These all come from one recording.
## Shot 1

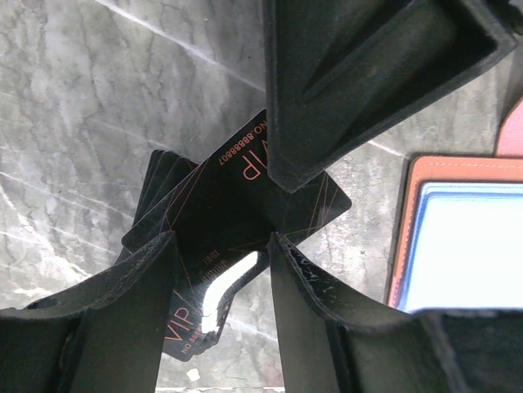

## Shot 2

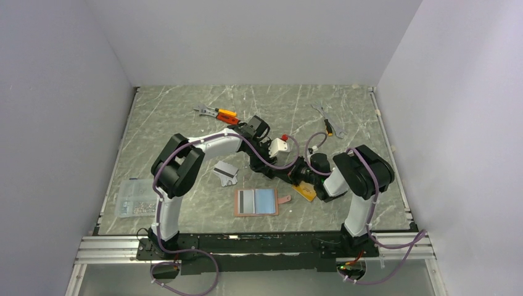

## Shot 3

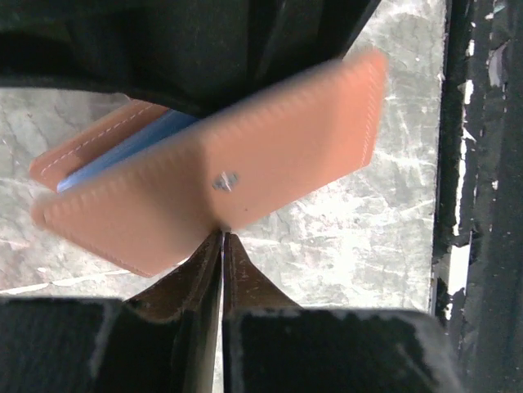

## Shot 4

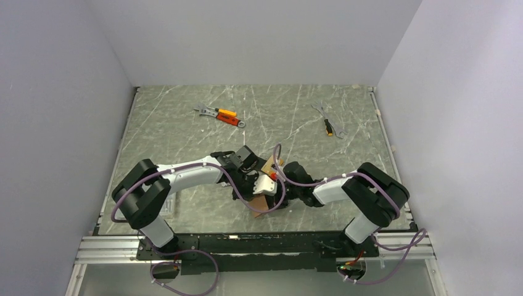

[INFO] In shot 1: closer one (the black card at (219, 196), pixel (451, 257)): black card at (219, 196)
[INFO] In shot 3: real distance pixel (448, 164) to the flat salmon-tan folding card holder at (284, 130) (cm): 11.2
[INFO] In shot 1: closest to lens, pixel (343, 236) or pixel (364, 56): pixel (364, 56)
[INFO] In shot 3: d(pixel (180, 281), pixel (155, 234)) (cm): 2.9
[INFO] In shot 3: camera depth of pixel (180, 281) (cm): 8.9
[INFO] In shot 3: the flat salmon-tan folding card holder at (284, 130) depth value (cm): 10.1
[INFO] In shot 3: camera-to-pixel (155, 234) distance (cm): 11.3
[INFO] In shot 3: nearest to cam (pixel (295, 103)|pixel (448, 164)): pixel (295, 103)
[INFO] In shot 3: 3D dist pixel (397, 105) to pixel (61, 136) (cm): 14.7
